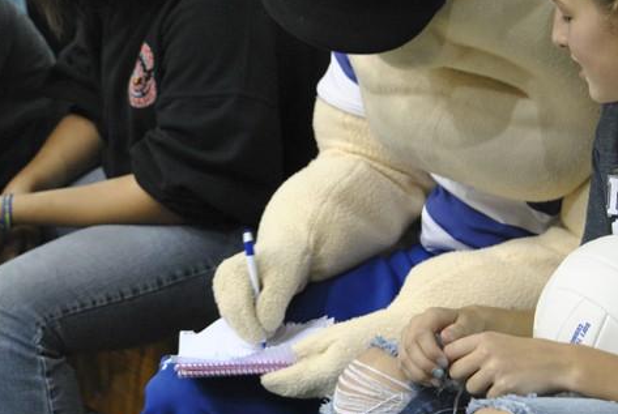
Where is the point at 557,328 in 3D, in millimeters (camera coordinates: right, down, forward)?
(268, 131, 1623)

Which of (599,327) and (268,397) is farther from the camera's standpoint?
(268,397)

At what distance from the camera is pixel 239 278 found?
2016mm

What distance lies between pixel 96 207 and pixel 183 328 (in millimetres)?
241

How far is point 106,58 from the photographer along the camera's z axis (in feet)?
8.36

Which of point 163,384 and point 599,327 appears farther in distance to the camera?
point 163,384

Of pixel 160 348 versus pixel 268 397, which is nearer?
pixel 268 397

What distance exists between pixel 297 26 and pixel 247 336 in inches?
18.3

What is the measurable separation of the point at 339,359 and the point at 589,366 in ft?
1.40

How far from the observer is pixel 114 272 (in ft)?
7.63

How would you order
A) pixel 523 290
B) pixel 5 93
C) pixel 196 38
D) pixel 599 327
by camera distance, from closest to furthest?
pixel 599 327 → pixel 523 290 → pixel 196 38 → pixel 5 93

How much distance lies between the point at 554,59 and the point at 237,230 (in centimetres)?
79

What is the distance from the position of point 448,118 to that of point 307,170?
1.09ft

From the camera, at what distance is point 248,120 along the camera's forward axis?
229 cm

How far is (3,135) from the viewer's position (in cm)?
283

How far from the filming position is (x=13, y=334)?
2.31 m

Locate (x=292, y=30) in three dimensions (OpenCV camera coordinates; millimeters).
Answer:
(-19, -203, 1746)

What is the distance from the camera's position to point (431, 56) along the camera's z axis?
1.79m

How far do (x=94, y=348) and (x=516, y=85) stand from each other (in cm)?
89

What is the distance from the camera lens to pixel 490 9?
1710mm

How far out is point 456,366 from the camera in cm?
160

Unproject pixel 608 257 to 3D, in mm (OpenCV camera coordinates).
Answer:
(319, 54, 1600)

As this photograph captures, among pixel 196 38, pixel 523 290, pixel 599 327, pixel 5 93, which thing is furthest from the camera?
pixel 5 93
